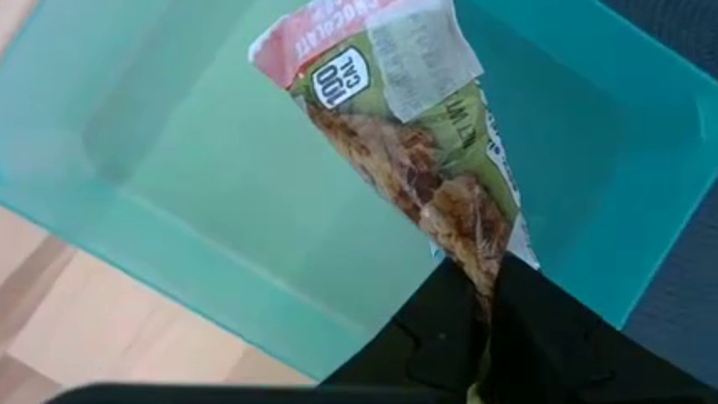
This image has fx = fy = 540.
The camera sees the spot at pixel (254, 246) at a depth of 11 in.
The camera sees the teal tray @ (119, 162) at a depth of 11 in.
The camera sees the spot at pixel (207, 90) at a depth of 11 in.
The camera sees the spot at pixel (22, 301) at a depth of 11 in.
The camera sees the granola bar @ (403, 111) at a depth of 4 in.
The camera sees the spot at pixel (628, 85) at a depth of 10 in.
